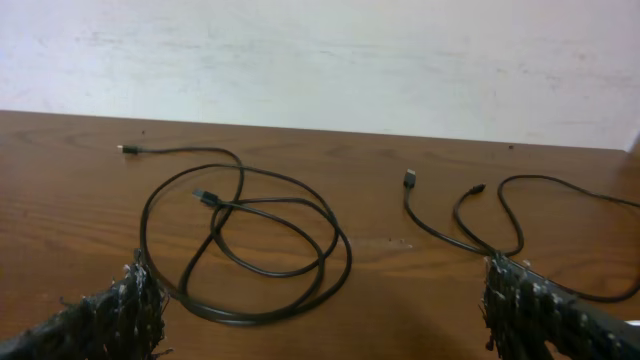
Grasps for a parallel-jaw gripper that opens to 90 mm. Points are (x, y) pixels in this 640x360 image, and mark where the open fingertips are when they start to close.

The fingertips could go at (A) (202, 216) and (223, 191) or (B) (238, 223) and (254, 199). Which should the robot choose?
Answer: A

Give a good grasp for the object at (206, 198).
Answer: [[199, 210], [220, 194]]

